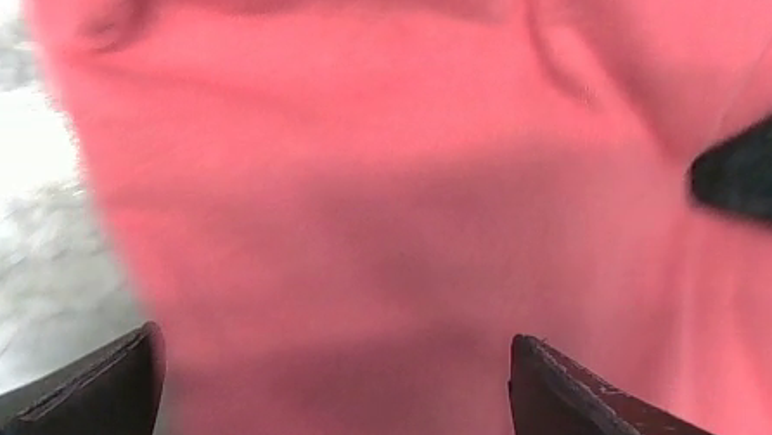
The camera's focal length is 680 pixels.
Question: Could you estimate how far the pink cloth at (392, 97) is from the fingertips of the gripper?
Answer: 5.8 cm.

